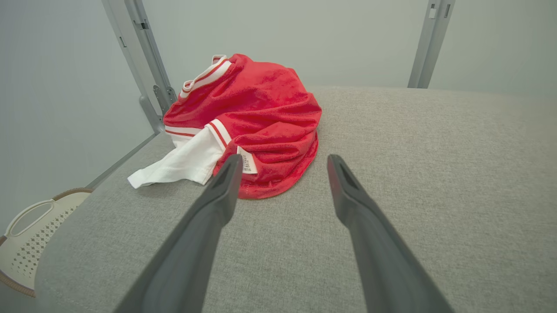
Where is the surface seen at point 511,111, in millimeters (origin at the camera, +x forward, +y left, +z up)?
(309, -359, 60)

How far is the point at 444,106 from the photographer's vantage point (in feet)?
1.084

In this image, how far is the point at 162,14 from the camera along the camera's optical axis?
705mm

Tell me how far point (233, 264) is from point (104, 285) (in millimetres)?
108

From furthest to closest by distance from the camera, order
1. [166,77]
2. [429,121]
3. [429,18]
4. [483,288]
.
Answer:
[166,77] > [429,18] > [429,121] > [483,288]

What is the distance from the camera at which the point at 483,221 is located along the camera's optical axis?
0.582 ft

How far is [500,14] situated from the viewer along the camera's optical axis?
1.703 feet

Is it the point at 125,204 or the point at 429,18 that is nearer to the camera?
the point at 125,204

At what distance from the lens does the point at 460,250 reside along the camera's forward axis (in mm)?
164

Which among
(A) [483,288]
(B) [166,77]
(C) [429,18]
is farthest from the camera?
(B) [166,77]

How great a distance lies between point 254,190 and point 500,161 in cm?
27.4

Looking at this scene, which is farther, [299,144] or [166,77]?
[166,77]

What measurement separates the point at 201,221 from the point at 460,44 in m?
0.824

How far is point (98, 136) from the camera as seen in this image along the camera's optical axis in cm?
68.6

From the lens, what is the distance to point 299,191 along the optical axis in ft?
0.737

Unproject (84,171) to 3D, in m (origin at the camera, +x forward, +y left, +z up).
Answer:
(0.667, 0.631, -0.071)

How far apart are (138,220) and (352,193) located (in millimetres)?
225

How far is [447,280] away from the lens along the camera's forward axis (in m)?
0.152

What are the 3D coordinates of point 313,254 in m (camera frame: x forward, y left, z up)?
(0.178, -0.030, -0.088)

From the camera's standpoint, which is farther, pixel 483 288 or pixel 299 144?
pixel 299 144

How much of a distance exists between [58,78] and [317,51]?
756 mm

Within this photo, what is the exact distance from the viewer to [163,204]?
0.231m

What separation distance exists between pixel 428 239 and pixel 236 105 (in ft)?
0.796
